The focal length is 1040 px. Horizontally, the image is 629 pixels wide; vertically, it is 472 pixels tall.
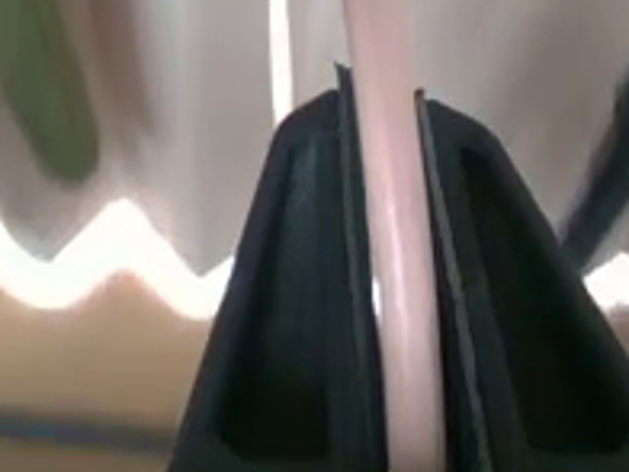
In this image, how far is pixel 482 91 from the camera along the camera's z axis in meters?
0.801

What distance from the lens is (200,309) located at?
1038 mm

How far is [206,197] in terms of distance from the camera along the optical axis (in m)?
0.934

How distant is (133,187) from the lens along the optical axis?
0.914m

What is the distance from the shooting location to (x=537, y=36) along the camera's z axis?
2.398 feet

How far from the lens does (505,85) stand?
79.0 centimetres

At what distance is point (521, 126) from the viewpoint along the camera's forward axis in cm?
84.7
